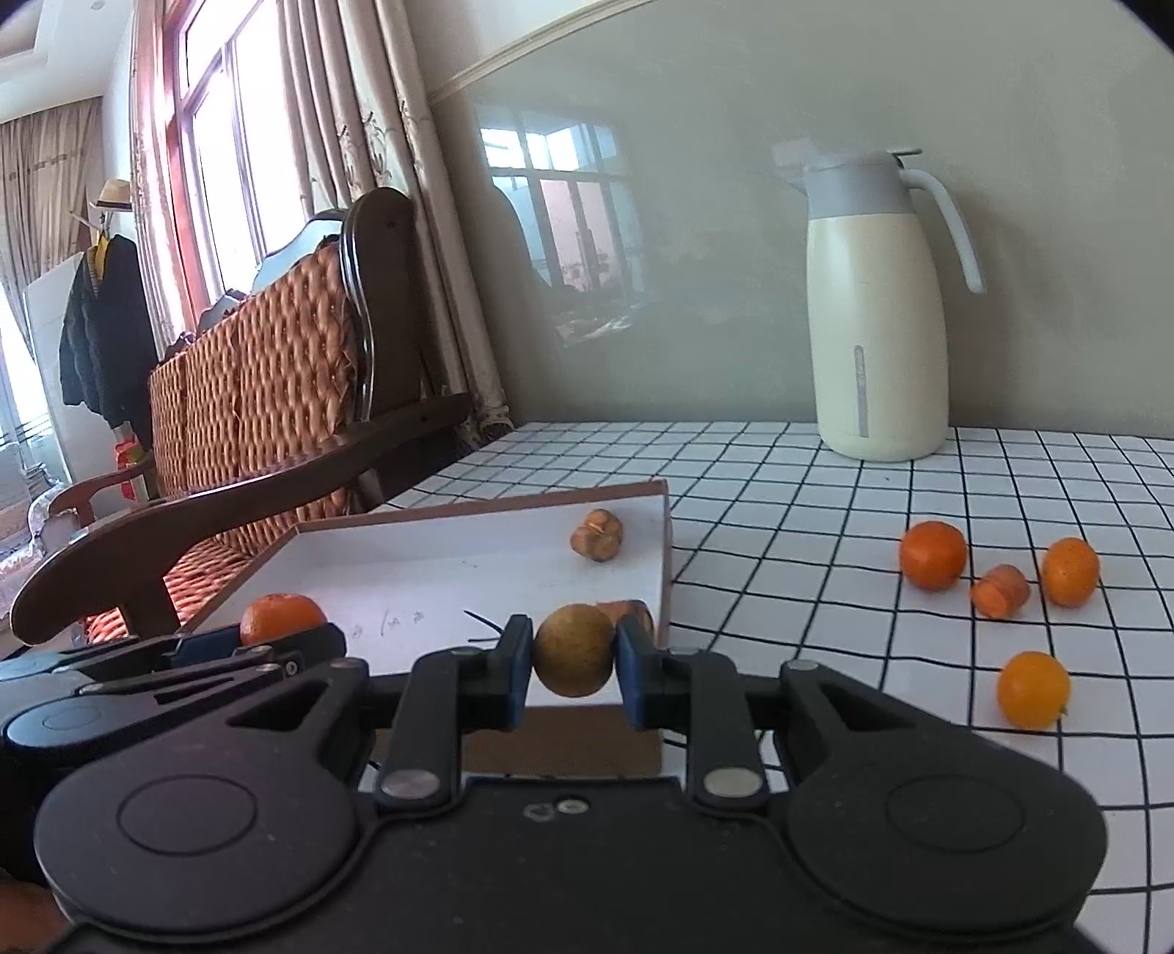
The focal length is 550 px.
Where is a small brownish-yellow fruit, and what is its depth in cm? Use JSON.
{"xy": [572, 643], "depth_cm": 12.5}
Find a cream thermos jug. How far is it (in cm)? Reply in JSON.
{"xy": [874, 296], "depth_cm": 37.6}
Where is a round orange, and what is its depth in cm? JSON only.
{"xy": [931, 548], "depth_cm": 25.4}
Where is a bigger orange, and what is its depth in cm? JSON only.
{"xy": [271, 617], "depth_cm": 19.3}
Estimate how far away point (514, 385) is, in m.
0.824
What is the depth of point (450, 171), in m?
0.719
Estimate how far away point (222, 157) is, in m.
1.265
